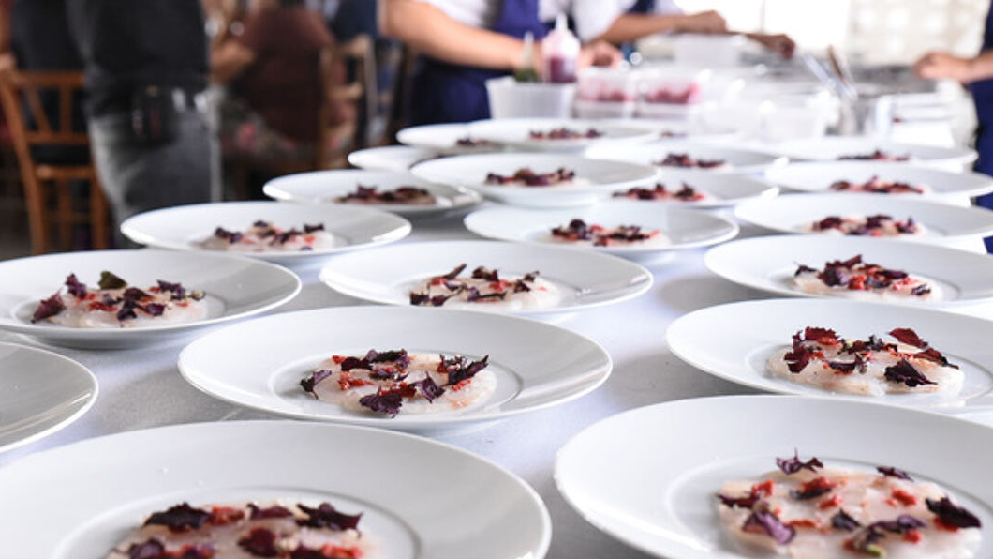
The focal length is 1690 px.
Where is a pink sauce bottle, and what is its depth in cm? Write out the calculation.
Location: (560, 53)
Edge pixels: (559, 83), (561, 14)
Apparent size = √((561 - 559)² + (83 - 14)²) = 69 px
Actual size ≈ 14.7 cm
Distance from the camera = focal length · actual size / apparent size = 1690 · 14.7 / 69 = 360.0 cm
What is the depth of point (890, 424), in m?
1.932
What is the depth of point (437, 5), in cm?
396.5
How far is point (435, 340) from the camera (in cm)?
217.8
